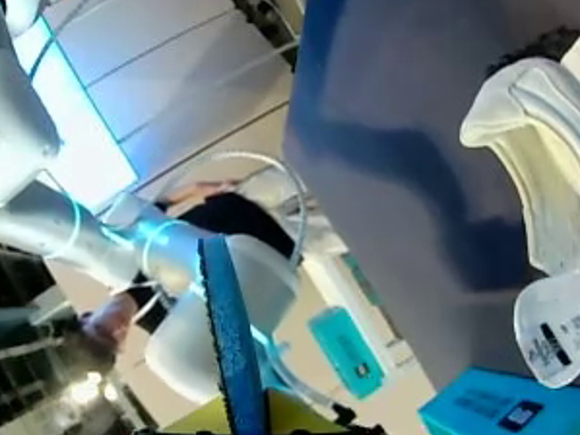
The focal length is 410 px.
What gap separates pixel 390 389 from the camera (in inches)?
93.44

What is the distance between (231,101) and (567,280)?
2.30 meters

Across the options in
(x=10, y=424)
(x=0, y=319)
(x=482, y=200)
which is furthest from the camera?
(x=0, y=319)

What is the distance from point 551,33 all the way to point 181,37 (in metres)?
2.50

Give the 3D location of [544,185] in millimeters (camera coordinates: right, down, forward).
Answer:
(190, -25, 264)

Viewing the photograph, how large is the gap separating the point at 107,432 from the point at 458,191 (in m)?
6.62

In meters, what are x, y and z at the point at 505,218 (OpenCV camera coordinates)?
(0.248, -0.001, 0.427)

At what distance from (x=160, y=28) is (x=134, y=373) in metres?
2.13

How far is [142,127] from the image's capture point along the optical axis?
2181 mm

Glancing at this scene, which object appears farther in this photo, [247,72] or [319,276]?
[247,72]

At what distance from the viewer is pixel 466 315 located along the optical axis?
63.1 centimetres

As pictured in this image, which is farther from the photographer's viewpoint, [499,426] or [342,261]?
[342,261]

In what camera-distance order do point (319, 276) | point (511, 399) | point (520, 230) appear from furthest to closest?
point (319, 276), point (511, 399), point (520, 230)

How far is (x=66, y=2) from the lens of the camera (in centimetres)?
225.3

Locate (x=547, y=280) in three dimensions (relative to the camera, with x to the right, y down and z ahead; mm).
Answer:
(177, 41, 238)

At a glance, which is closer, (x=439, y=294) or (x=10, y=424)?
(x=439, y=294)

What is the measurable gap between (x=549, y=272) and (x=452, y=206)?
28.3 centimetres

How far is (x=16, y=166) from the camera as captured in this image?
0.33m

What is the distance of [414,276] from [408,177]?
9.81 inches

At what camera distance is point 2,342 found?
14.048 ft

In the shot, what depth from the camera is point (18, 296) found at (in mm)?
4977

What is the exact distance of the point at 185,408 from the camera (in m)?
2.11

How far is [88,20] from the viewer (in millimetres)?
2242
